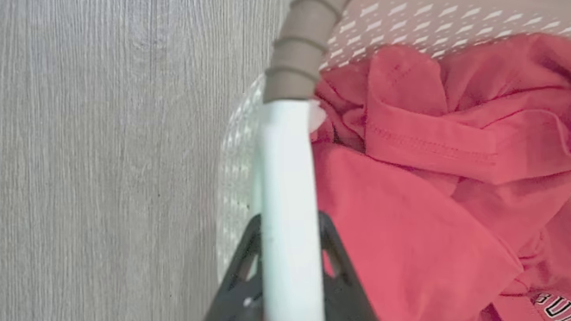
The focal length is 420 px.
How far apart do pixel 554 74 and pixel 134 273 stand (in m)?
0.36

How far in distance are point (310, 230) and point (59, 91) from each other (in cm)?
35.4

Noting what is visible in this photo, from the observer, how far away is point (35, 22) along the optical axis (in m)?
0.36

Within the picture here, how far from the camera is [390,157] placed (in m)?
0.19

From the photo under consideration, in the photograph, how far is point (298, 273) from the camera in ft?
0.24

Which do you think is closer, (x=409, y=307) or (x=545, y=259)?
(x=409, y=307)

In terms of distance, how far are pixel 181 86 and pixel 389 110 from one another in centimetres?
25.7

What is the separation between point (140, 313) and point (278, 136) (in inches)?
14.29

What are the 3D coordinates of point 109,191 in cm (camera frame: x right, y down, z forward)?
(-15.7, 2.8, 37.6)

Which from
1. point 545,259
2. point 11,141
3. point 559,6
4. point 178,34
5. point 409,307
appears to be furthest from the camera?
point 178,34

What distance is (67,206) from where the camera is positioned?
365mm

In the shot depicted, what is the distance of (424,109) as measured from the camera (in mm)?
195

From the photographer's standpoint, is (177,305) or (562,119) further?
(177,305)

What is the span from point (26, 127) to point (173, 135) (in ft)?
0.39

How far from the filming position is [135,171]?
0.38 metres

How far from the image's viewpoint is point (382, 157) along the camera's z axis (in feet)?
0.63

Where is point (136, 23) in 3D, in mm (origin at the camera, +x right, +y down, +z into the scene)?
(-133, -123, 381)

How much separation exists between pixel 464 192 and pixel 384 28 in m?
0.10

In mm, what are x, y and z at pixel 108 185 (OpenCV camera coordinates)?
(-157, 22, 376)

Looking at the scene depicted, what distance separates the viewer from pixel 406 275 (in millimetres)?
186

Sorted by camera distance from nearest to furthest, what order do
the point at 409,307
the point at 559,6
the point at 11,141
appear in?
the point at 559,6 → the point at 409,307 → the point at 11,141

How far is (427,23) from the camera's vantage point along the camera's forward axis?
172 millimetres

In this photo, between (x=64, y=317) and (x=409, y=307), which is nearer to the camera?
(x=409, y=307)
